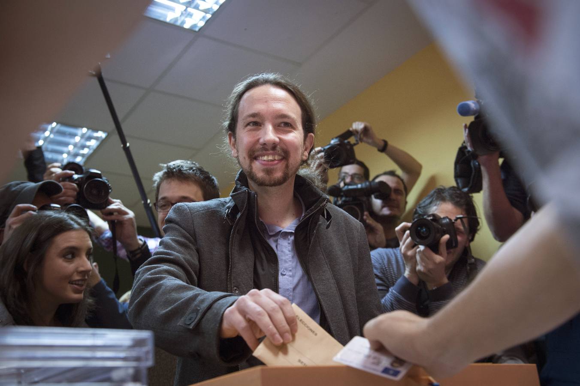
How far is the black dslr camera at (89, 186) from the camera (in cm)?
214.6
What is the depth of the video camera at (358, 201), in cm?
248.4
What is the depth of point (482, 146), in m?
1.912
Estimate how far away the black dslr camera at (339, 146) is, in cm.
234.8
